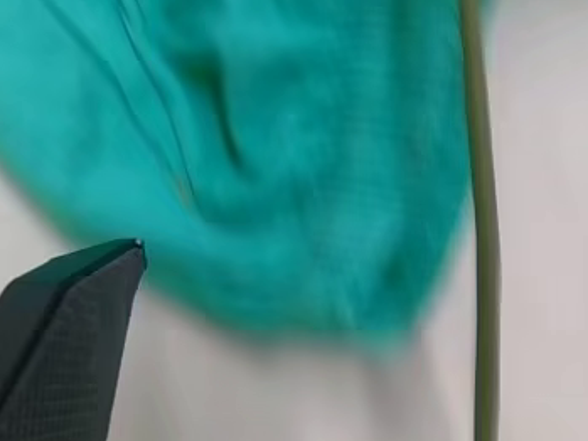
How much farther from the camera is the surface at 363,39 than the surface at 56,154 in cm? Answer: About 3 cm
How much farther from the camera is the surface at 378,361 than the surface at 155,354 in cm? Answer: About 2 cm
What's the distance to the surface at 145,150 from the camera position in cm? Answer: About 15 cm
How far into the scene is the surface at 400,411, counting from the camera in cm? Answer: About 17 cm
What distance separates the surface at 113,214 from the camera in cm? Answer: About 14 cm
